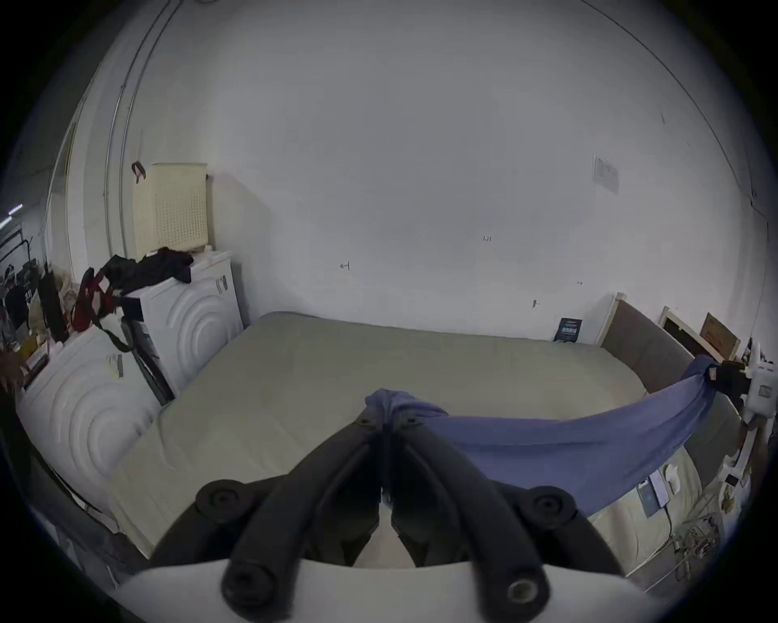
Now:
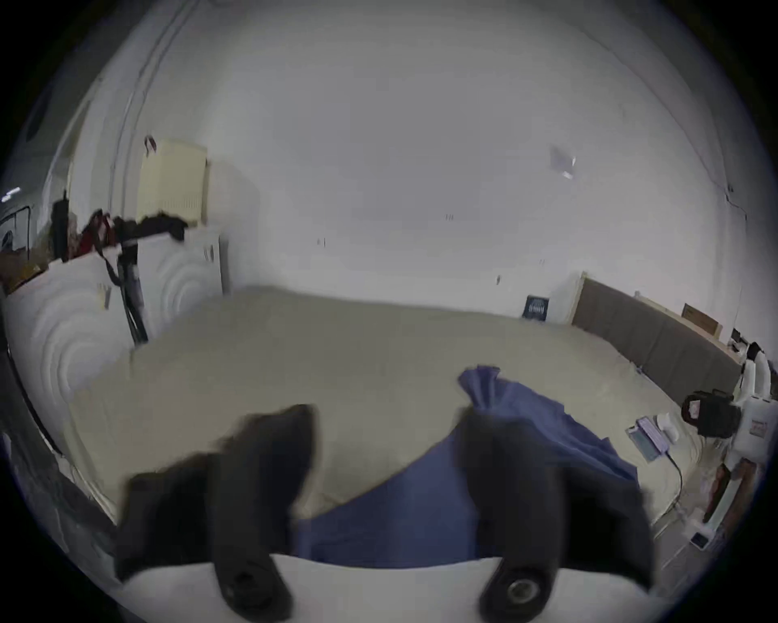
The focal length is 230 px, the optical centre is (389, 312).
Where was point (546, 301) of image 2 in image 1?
[579, 322]
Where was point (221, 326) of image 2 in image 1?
[246, 381]
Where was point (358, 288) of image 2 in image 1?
[386, 315]
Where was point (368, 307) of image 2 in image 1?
[400, 341]
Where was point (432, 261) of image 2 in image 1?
[466, 286]
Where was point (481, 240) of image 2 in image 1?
[520, 263]
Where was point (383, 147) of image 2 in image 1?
[411, 156]
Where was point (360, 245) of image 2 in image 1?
[388, 269]
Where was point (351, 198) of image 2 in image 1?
[376, 217]
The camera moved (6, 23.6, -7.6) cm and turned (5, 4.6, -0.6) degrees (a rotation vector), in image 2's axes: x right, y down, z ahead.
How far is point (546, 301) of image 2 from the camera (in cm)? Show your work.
Match in image 1: (579, 322)
Lens distortion: too large to triangulate
Depth by eye ≈ 121.4 cm
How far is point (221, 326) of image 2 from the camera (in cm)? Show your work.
Match in image 1: (246, 381)
Lens distortion: too large to triangulate
Depth by eye ≈ 68.4 cm
